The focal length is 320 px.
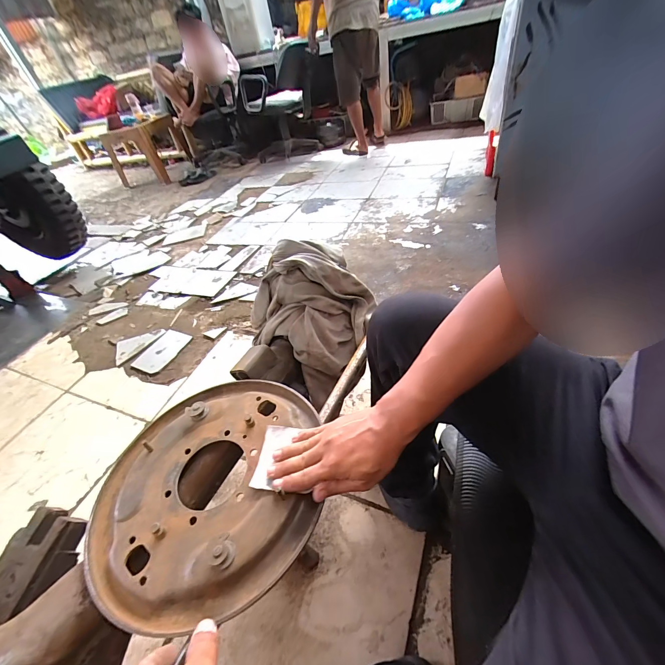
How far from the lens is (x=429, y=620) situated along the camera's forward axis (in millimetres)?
544

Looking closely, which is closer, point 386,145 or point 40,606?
point 40,606

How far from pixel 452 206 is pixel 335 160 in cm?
108.3

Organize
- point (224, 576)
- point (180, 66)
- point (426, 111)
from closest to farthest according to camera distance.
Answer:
point (224, 576)
point (426, 111)
point (180, 66)

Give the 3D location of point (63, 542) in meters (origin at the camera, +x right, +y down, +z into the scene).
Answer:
(-0.435, 0.339, 0.517)

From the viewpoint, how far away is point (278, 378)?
23.25 inches

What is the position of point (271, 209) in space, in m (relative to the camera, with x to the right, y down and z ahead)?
(-0.356, -0.713, 1.852)

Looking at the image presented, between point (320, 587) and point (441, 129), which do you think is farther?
point (441, 129)

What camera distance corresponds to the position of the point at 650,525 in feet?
0.836

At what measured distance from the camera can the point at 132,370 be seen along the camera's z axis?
1065mm

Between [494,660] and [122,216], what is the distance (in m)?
2.613

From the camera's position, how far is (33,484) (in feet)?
2.647

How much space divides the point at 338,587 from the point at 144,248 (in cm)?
178.6

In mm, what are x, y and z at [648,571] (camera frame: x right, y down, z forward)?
(241, 182, 244)

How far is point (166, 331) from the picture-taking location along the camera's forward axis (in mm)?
1188

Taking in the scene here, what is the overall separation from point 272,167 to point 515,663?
2.534 meters

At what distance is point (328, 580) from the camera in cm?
60.3

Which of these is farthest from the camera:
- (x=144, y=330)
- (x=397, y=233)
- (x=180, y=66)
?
(x=180, y=66)

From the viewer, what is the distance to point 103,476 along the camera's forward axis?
818 mm

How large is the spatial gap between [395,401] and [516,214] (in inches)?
46.79

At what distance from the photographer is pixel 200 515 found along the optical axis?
0.375 meters

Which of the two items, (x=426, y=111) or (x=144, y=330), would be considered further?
(x=426, y=111)

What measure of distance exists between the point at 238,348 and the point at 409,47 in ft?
5.512
